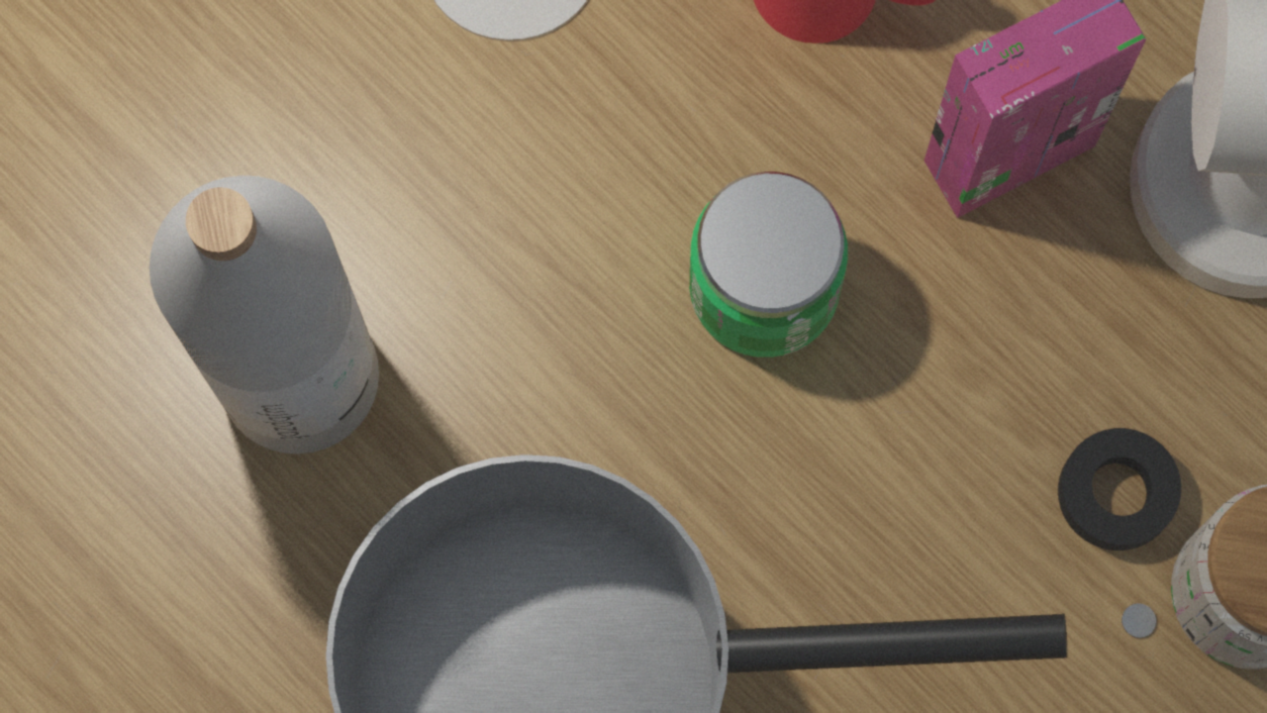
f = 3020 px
the bottle at [266, 312] vs the coin at [1138, 620] nearer	bottle
depth at the spot at pixel [1043, 612] (m)	1.62
the jar at [767, 263] range from camera (m)	1.57
camera range to the spot at pixel [87, 704] (m)	1.61
